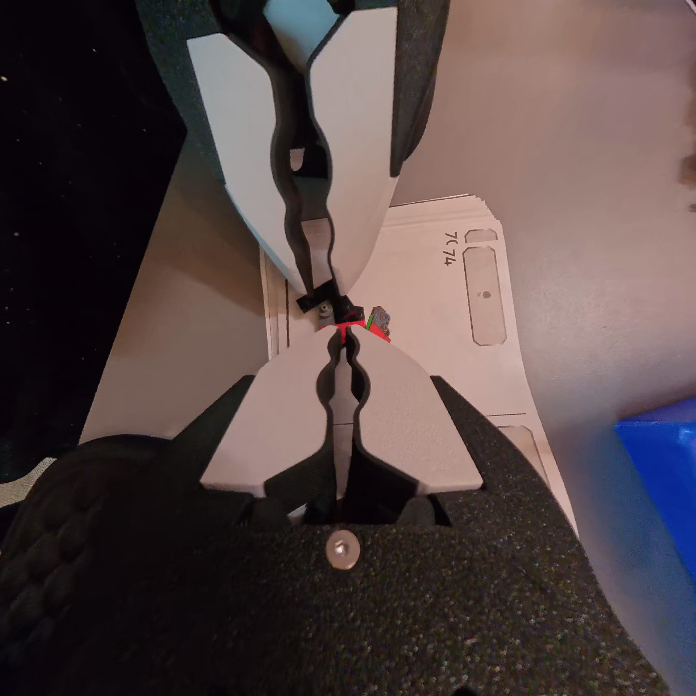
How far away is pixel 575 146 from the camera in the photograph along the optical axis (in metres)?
0.169

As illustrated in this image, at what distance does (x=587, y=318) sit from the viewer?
0.152 metres

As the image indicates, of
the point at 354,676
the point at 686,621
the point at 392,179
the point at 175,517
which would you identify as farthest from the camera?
the point at 686,621

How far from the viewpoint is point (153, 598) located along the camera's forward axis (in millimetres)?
44

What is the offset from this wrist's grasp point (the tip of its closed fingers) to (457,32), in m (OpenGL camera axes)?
(0.073, 0.195, -0.045)

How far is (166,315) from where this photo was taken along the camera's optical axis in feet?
0.568

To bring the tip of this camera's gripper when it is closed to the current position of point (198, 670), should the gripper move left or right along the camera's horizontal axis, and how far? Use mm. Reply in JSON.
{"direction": "left", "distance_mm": 18}

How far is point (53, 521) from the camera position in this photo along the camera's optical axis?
139 millimetres

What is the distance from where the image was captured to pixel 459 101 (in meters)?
0.181

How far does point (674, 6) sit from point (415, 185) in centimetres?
19.5

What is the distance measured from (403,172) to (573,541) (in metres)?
0.187

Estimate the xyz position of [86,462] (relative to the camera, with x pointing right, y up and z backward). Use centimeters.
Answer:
(-13.1, -5.7, -14.6)

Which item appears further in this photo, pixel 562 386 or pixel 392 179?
pixel 562 386

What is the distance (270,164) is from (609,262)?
0.578 feet

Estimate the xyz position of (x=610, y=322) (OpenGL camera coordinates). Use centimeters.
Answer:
(13.5, 1.3, -15.1)

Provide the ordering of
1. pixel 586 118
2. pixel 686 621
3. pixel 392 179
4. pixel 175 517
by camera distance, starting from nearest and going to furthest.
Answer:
pixel 175 517
pixel 392 179
pixel 686 621
pixel 586 118

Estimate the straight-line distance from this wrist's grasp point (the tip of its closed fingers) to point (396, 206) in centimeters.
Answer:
8.5

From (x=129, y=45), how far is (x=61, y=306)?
0.155 meters

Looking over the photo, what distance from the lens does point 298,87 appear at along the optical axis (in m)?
0.120

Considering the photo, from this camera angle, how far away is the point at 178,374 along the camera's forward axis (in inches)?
6.55

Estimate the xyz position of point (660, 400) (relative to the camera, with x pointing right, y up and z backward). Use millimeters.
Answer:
(152, -26, -142)

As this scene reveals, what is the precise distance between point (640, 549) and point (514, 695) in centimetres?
15.5

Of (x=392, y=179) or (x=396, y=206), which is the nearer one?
(x=392, y=179)

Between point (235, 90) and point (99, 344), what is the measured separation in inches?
6.53

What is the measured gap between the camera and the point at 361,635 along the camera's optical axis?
41mm

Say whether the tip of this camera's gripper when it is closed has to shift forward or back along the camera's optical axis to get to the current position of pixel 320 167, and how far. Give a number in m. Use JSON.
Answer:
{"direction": "forward", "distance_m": 0.032}

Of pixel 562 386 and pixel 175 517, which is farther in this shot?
pixel 562 386
